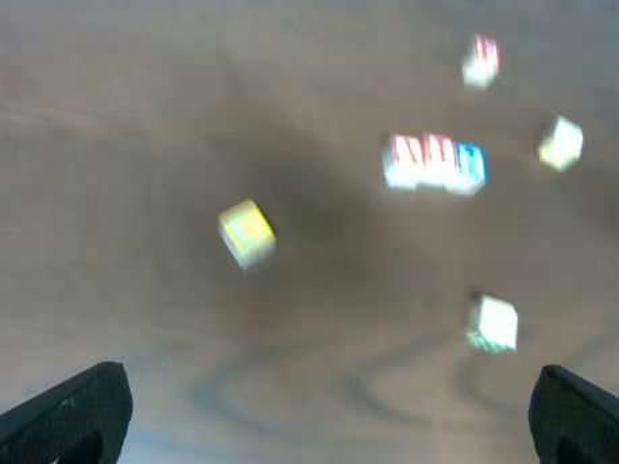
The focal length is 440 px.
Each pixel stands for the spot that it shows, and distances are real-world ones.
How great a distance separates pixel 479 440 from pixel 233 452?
192 millimetres

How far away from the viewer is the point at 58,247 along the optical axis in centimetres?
33.9

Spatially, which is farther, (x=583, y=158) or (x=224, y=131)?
(x=583, y=158)

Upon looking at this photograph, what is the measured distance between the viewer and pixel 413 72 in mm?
481

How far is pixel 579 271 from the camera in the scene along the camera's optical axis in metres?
0.422

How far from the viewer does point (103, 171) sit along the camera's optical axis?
0.369 metres

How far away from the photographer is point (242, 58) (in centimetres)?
44.1

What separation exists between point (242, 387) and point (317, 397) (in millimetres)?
57

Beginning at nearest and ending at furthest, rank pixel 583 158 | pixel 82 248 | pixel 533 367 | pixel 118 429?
pixel 118 429 → pixel 82 248 → pixel 533 367 → pixel 583 158

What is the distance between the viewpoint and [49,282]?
0.328m

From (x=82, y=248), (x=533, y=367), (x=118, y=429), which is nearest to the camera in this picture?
(x=118, y=429)

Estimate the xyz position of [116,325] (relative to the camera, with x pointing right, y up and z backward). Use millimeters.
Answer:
(-141, -69, -325)

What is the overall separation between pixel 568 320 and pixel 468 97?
25.6cm

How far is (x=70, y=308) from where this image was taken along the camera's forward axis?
0.324 metres

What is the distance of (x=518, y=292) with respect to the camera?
40.0 centimetres

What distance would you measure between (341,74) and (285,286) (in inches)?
9.36

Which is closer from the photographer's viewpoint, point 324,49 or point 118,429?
point 118,429

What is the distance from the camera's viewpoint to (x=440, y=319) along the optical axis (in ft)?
1.230

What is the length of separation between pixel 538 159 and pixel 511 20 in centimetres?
20.9

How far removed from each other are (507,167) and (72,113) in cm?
42.1

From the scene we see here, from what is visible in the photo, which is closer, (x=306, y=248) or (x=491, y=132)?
(x=306, y=248)

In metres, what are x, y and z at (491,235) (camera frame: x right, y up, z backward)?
(0.177, -0.003, -0.418)

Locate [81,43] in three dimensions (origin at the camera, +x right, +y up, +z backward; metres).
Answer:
(-0.211, 0.175, -0.412)
